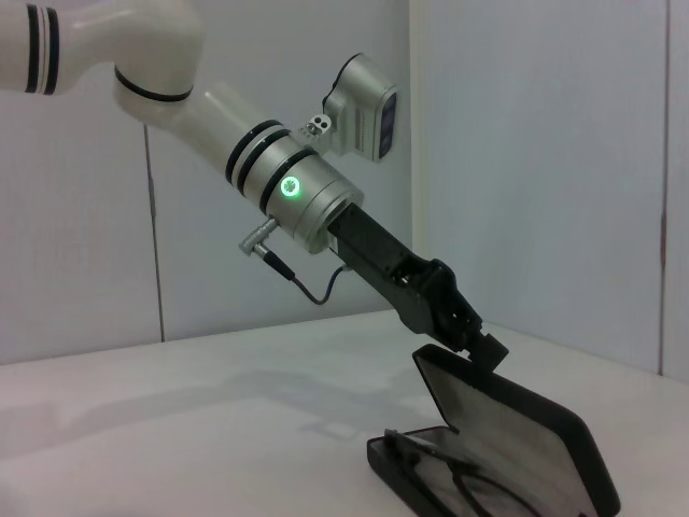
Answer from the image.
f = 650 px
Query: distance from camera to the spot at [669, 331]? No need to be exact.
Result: Somewhere near 652 millimeters.
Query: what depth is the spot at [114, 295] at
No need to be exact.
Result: 798 millimeters.
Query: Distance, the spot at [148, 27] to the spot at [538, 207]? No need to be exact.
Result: 516 millimeters
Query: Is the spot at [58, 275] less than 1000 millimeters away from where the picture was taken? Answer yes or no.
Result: Yes.
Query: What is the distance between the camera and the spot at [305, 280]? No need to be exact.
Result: Roughly 930 millimeters.
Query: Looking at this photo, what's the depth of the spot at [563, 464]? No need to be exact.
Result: Estimated at 353 millimeters.
